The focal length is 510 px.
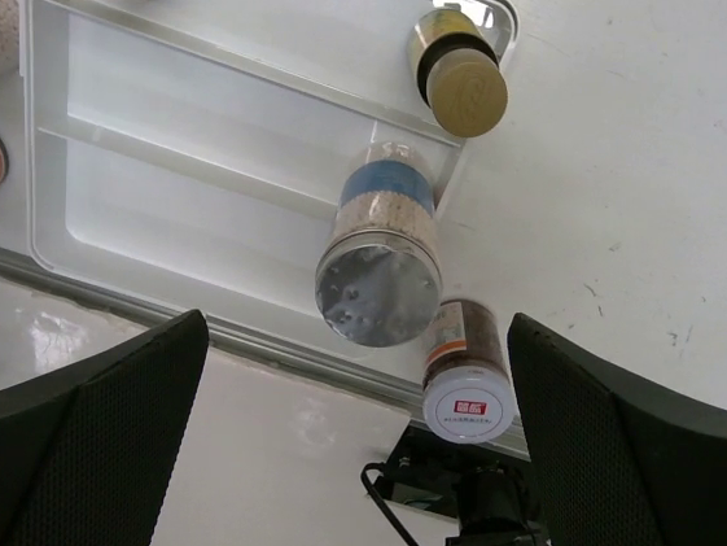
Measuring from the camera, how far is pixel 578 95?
322mm

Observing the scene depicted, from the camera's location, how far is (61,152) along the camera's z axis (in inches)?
14.24

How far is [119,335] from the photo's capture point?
0.451 meters

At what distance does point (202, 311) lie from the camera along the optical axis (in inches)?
15.24

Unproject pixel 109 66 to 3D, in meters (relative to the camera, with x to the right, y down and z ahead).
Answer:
(-0.168, -0.136, 0.335)

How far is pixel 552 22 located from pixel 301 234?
0.220 metres

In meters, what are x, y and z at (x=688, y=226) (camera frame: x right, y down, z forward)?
(0.236, -0.034, 0.358)

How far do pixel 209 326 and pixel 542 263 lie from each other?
282 mm

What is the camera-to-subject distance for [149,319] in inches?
17.63

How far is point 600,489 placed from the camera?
0.086 metres

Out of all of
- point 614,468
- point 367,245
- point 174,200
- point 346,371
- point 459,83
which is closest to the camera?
point 614,468

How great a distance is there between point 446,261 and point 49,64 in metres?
0.297

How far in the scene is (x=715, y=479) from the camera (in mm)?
57

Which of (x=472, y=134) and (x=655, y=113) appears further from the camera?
(x=655, y=113)

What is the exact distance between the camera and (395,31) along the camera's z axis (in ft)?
1.014

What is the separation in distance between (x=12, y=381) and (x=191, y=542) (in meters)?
0.275

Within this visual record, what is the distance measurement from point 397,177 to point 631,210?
0.187 meters

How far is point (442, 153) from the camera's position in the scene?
0.344 m

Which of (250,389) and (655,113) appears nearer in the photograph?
(655,113)

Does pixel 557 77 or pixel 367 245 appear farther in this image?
pixel 557 77

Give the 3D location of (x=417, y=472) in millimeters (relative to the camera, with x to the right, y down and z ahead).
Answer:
(54, 199, 505)

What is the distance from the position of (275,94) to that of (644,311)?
12.79 inches

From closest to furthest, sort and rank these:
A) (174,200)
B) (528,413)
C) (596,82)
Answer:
(528,413)
(596,82)
(174,200)
